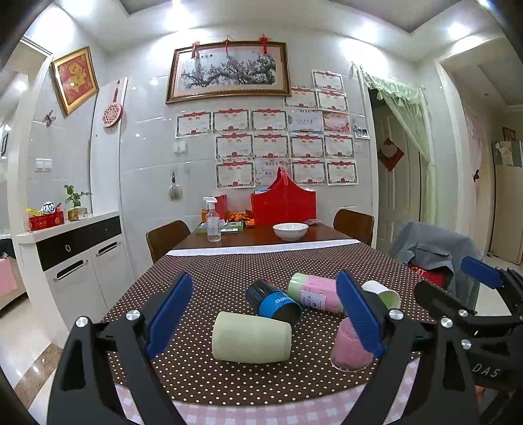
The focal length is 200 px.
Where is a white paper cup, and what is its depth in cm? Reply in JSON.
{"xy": [391, 298], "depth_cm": 30.0}
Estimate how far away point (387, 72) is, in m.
1.358
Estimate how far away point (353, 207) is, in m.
1.525
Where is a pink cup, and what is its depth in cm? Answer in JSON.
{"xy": [349, 356], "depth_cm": 20.5}
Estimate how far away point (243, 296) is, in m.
0.457
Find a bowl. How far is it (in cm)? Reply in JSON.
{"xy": [286, 230], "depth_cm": 89.1}
